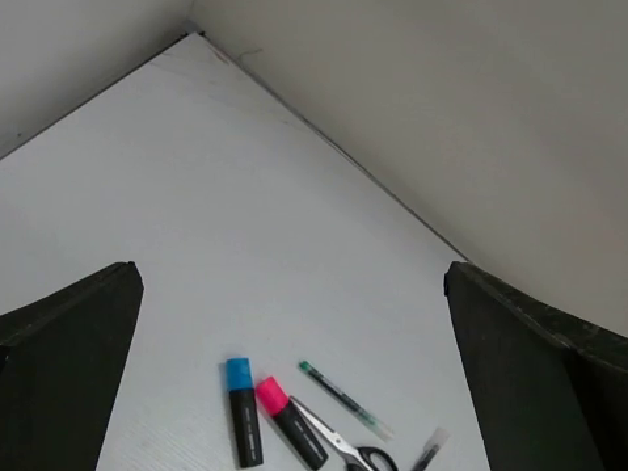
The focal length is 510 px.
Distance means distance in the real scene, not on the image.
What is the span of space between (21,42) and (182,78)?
0.267 metres

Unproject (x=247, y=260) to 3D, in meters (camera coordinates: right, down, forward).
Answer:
(-0.081, 0.030, 0.625)

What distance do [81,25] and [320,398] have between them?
0.491m

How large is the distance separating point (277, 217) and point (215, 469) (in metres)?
0.321

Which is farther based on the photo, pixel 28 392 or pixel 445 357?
pixel 445 357

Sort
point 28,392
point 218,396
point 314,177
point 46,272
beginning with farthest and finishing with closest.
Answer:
point 314,177, point 218,396, point 46,272, point 28,392

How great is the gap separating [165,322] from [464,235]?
0.564m

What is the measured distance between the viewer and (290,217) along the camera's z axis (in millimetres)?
705

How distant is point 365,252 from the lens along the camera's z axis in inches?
29.76

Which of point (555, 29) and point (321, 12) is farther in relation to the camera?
point (321, 12)

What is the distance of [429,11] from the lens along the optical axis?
68.5 cm

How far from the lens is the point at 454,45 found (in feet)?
2.301

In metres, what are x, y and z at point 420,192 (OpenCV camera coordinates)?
(0.181, -0.074, 0.874)

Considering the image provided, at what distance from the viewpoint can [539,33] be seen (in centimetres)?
65.5

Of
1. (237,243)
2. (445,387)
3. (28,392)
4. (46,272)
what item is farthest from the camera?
(445,387)

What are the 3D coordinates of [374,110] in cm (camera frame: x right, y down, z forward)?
(9.6, -19.8, 80.7)

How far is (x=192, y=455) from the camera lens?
479 millimetres

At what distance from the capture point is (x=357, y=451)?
22.67 inches

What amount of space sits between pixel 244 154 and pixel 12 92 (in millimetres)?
293

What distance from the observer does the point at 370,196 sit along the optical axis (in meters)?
0.834

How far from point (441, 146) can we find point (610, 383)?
771mm

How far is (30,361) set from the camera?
0.093 meters

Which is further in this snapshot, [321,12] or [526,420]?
[321,12]
